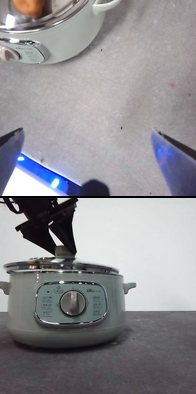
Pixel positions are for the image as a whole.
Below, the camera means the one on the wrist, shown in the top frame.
> Give the vertical distance between the gripper's pointing direction and the pot at (68,40) in the hand-mounted camera view. I need it in inches. Count up as positive.
1.9
> Along the gripper's pointing direction, would the potato at (29,6) lie beyond a 14 inches advance?
No.
> Report the horizontal and vertical correction that brings the gripper in line with the potato at (29,6). I need it in inches. Count left and up as positive.
3.9, 4.0
> How much does the wrist need to advance for the fingertips to be even with the pot at (68,40), in inches?
7.9
